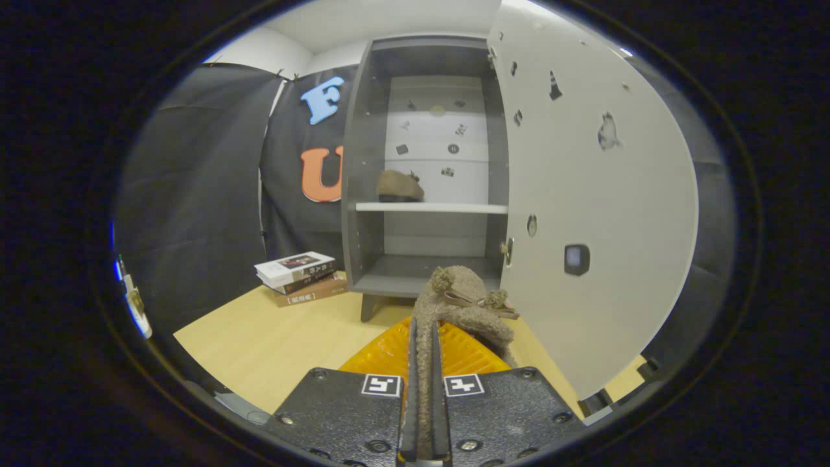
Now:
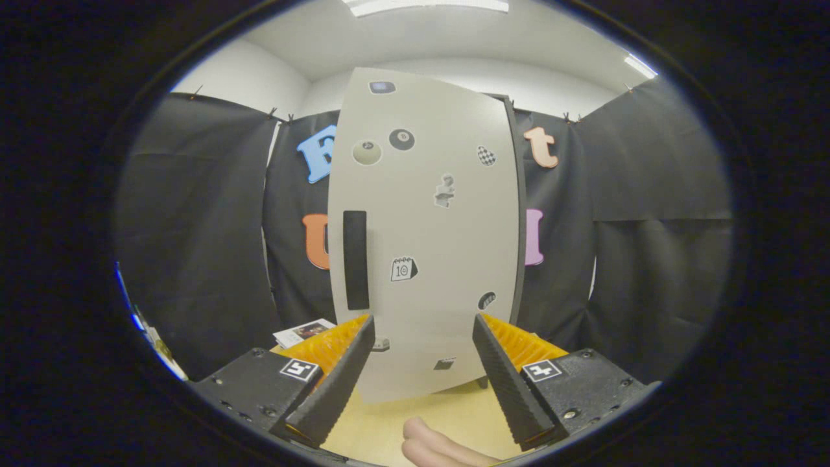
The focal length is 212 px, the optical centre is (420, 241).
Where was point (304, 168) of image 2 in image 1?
[306, 113]
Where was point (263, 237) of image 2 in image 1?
[260, 179]
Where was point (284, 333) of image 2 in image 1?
[267, 264]
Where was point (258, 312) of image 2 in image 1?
[246, 254]
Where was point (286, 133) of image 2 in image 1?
[290, 88]
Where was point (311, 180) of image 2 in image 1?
[312, 122]
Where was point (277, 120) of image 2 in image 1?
[283, 79]
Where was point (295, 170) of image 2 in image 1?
[297, 115]
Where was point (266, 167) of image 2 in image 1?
[269, 116]
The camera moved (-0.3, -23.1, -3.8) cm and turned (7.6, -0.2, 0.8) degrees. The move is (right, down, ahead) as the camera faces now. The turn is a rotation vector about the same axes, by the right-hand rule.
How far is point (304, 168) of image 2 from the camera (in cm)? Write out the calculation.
In image 1: (306, 113)
Lens distortion: too large to triangulate
Depth by eye ≈ 95.7 cm
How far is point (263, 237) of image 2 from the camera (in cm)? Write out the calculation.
In image 1: (260, 179)
Lens distortion: too large to triangulate
Depth by eye ≈ 95.1 cm
